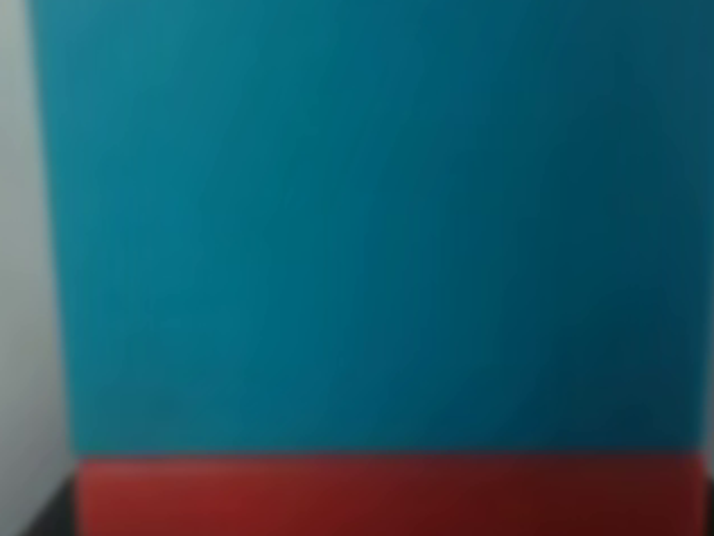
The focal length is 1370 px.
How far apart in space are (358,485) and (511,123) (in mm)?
29

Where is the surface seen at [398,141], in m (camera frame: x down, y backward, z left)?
(-0.008, -0.089, -0.003)

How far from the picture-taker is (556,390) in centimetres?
9.8

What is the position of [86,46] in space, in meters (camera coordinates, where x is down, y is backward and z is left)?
(-0.014, -0.085, 0.017)

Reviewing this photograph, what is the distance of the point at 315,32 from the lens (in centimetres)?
8.5

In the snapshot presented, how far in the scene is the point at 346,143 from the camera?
8.9 centimetres

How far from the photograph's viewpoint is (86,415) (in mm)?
97

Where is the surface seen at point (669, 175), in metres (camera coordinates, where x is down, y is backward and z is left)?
(-0.006, -0.092, -0.021)

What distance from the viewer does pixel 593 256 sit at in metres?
0.094

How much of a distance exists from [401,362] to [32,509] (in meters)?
0.058

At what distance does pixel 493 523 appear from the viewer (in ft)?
0.335

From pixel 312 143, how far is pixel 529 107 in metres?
0.014

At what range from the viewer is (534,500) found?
0.333 ft

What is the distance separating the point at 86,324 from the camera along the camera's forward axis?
0.094 metres

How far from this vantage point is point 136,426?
98 millimetres

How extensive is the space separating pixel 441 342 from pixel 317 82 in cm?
2.1

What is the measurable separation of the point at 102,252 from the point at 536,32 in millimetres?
32

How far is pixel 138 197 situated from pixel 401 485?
2.9cm
